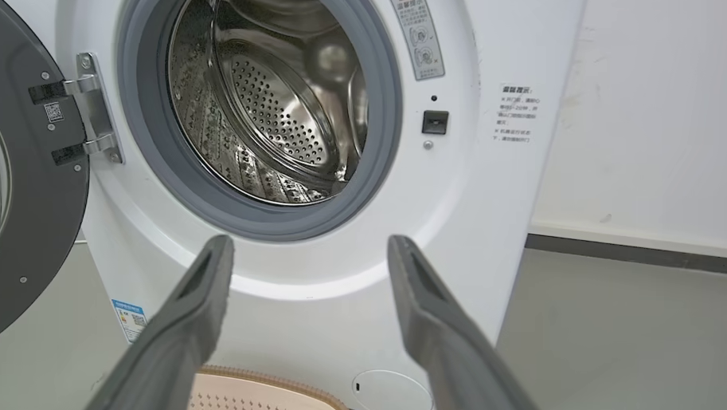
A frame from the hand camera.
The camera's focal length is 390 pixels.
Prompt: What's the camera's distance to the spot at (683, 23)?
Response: Roughly 806 millimeters.

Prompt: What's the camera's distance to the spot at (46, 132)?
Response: Roughly 406 millimeters.

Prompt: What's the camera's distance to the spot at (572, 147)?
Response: Roughly 940 millimeters.

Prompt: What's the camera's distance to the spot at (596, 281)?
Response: Roughly 970 millimeters.

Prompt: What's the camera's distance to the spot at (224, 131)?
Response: Roughly 775 millimeters.

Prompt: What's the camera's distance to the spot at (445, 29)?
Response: Roughly 357 millimeters.

